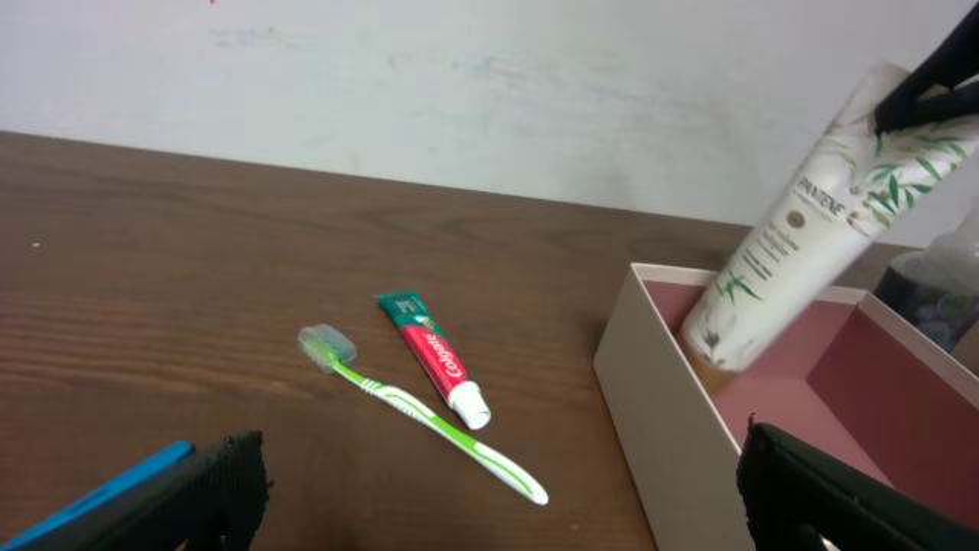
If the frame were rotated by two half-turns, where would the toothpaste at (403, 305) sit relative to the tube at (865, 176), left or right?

left

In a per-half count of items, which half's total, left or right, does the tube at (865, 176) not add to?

left

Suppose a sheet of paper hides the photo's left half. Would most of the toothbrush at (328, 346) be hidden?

yes

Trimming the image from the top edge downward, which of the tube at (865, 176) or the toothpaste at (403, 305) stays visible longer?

the toothpaste

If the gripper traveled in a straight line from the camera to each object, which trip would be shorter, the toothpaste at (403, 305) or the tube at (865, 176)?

the tube

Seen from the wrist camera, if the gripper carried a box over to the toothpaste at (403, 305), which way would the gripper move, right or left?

left

